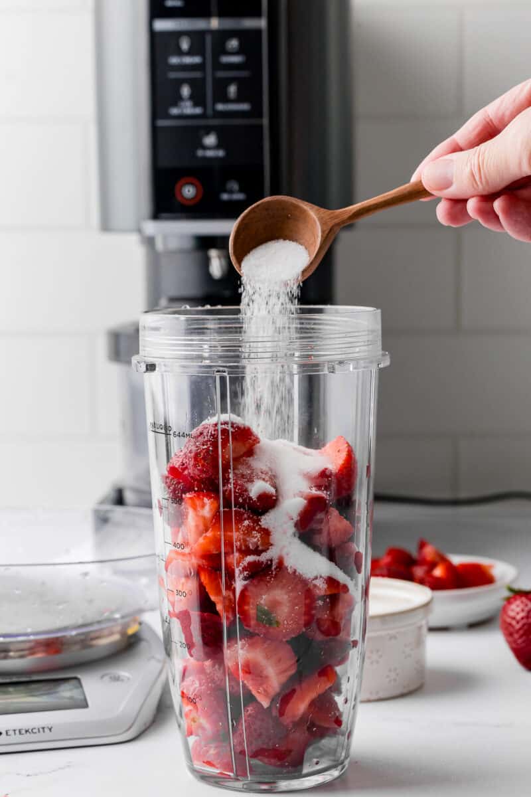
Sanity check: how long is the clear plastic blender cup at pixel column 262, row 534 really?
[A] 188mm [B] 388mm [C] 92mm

[A] 188mm

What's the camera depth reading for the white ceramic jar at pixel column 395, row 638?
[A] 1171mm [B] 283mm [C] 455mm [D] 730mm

[D] 730mm

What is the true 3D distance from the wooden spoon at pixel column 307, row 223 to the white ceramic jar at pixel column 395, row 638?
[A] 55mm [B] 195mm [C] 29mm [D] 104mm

[B] 195mm

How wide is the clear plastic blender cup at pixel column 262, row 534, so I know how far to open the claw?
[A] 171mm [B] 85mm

[B] 85mm

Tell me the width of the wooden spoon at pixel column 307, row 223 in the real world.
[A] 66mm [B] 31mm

[B] 31mm

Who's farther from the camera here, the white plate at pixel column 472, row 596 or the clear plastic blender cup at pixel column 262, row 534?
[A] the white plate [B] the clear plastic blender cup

[A] the white plate

